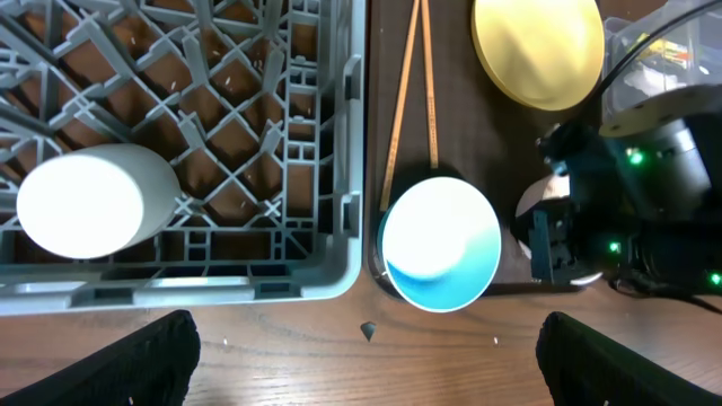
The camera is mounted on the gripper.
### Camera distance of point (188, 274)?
28.1 centimetres.

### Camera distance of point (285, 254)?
31.3 centimetres.

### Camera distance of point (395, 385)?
35.9 centimetres.

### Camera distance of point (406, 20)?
37.3 centimetres.

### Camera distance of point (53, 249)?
19.0 centimetres.

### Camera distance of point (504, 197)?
40.5 centimetres.

